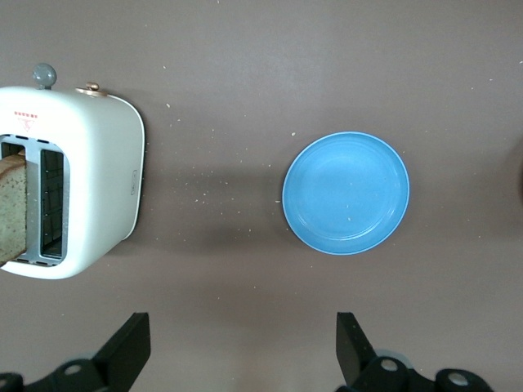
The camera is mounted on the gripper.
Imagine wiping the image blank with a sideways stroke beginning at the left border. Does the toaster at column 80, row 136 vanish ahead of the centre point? Yes
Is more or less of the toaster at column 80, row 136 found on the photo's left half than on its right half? More
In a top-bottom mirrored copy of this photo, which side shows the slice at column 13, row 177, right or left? Left
